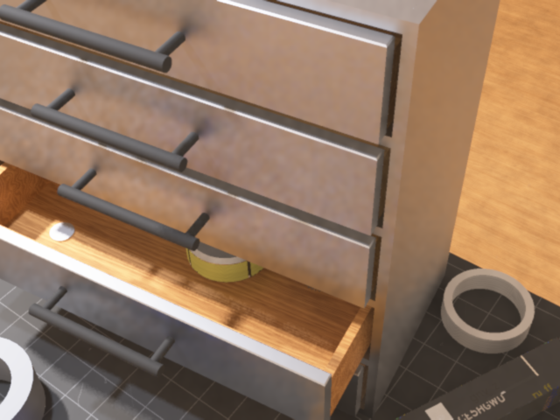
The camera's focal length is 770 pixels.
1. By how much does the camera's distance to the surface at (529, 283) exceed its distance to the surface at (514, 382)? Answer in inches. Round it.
Relative to the surface at (514, 382), the surface at (529, 283) is further back by 47 inches.
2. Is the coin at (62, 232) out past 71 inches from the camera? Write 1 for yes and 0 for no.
0
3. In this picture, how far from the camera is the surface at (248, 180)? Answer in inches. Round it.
The camera depth at the surface at (248, 180) is 23 inches.
